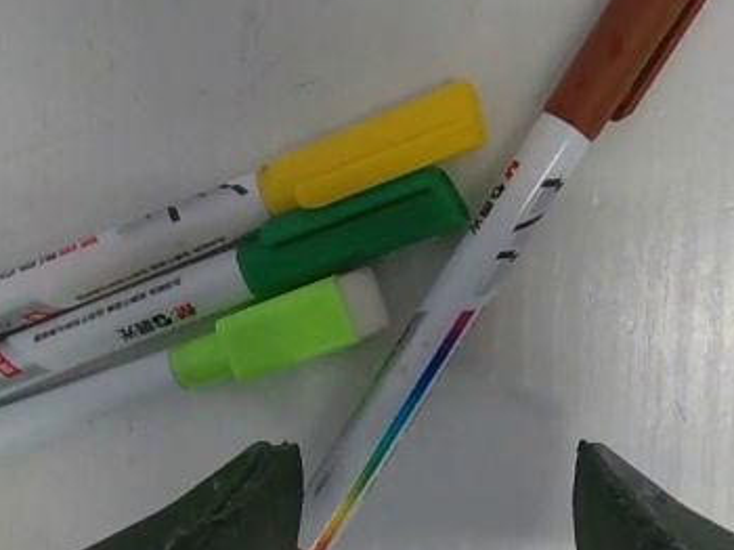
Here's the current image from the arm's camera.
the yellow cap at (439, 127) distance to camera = 14.0 cm
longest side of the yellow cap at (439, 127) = 4.0 cm
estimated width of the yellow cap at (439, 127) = 1.1 cm
